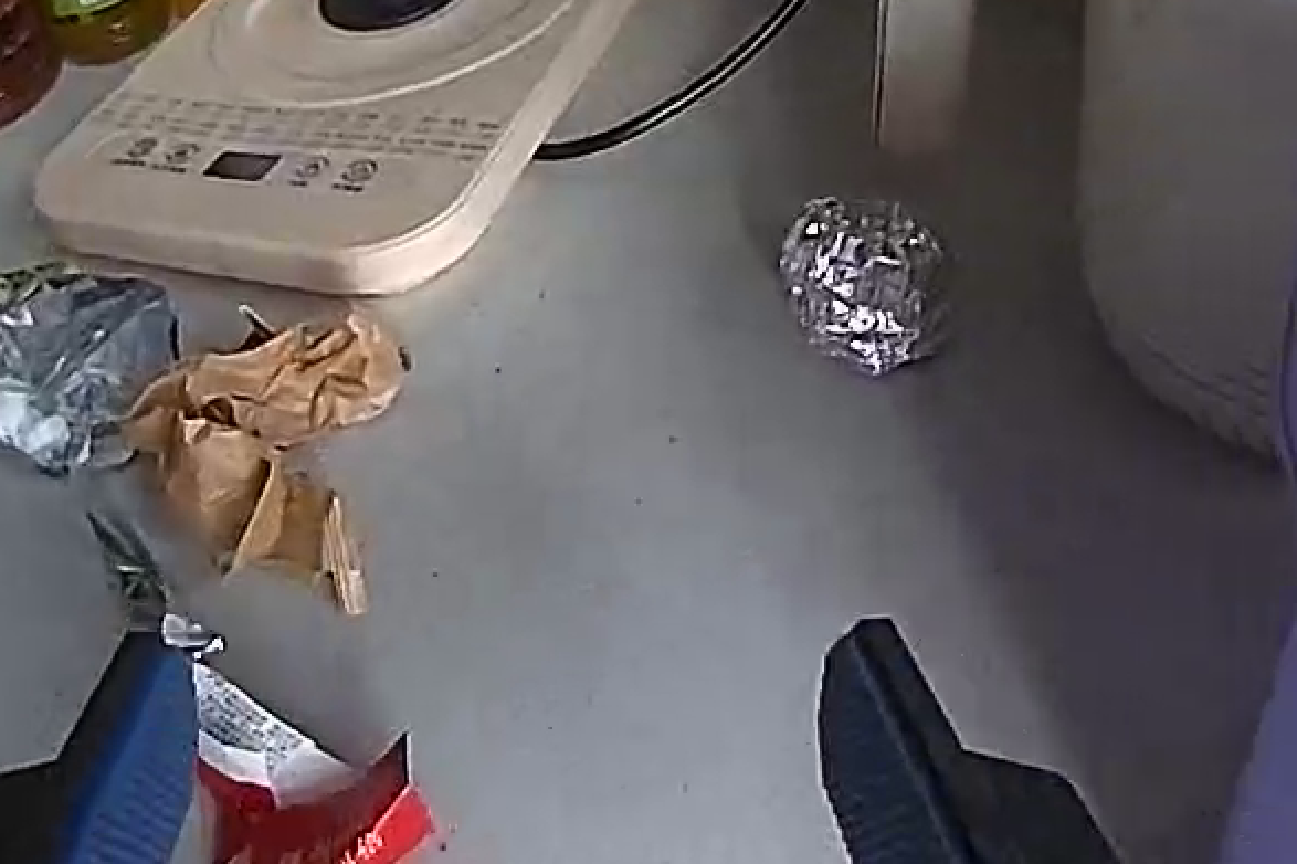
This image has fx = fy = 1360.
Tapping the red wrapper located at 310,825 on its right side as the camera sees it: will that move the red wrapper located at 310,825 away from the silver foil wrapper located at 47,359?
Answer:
no
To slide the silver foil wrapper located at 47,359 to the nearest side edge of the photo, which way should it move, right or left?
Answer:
left
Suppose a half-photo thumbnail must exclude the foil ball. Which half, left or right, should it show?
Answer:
left
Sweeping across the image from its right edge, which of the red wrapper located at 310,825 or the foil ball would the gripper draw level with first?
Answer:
the foil ball
